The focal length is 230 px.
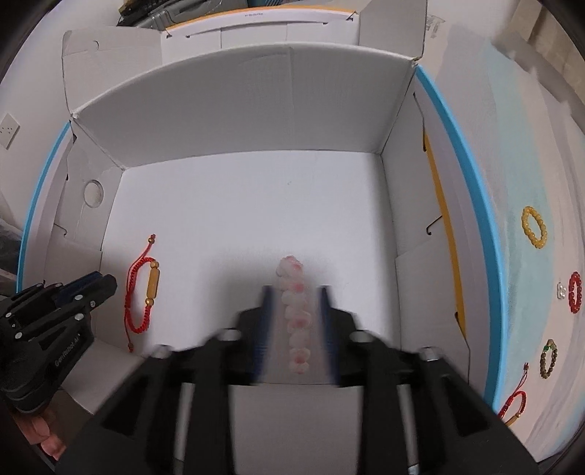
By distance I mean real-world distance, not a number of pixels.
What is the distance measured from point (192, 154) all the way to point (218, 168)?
41 mm

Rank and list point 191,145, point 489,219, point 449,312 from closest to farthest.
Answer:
point 489,219, point 449,312, point 191,145

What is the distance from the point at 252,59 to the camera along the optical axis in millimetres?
123

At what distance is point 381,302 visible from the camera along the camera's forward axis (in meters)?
0.176

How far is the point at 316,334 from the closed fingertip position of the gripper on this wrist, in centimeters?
5.9

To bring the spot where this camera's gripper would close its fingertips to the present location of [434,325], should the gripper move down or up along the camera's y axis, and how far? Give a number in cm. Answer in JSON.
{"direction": "down", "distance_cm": 1.9}

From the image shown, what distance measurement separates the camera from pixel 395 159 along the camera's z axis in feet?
0.601

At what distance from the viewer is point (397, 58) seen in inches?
4.42

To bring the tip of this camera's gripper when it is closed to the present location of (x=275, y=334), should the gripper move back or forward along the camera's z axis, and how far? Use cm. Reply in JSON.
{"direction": "forward", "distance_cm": 4.2}

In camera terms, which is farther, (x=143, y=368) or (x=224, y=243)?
(x=224, y=243)

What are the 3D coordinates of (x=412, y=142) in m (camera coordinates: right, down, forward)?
(0.087, -0.074, 0.147)

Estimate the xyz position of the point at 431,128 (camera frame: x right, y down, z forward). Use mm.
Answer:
(85, -71, 115)

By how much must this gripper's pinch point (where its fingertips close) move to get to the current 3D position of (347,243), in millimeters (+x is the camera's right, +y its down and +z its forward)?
(41, -32, 63)

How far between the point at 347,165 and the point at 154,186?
8.50 inches

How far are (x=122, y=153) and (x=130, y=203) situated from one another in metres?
0.066

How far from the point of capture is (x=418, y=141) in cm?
13.6

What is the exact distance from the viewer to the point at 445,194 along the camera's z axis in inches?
4.30

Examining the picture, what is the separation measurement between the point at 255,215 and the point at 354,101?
0.440 ft

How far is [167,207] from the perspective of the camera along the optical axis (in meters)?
0.208

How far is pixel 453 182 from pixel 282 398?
203mm

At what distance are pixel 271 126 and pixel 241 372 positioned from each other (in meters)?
0.197

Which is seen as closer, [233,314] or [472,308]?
[472,308]

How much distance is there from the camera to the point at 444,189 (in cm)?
10.9

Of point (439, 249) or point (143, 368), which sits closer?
point (143, 368)

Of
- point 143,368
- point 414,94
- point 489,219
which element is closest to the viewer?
point 143,368

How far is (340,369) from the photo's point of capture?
6.8cm

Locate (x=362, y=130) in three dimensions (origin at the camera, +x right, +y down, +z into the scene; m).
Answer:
(0.060, -0.103, 0.192)
